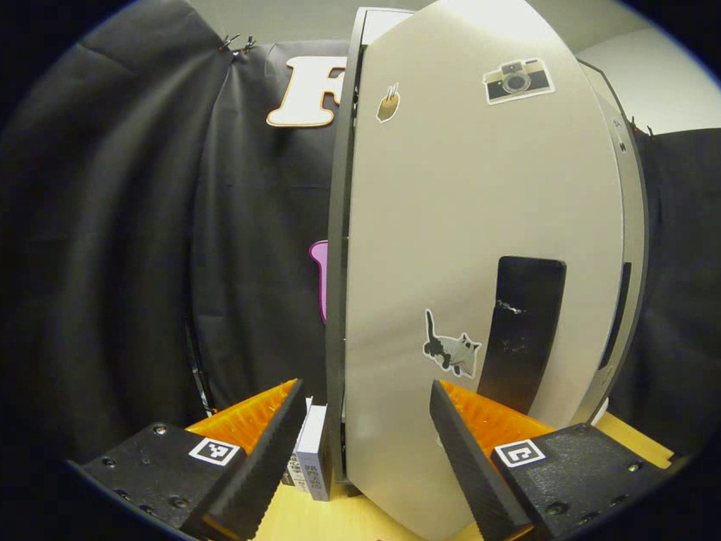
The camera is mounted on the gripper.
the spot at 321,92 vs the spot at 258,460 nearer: the spot at 258,460
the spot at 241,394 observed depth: 63.7 cm
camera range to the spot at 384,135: 22.0 cm
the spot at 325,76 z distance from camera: 57.2 cm
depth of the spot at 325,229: 63.9 cm
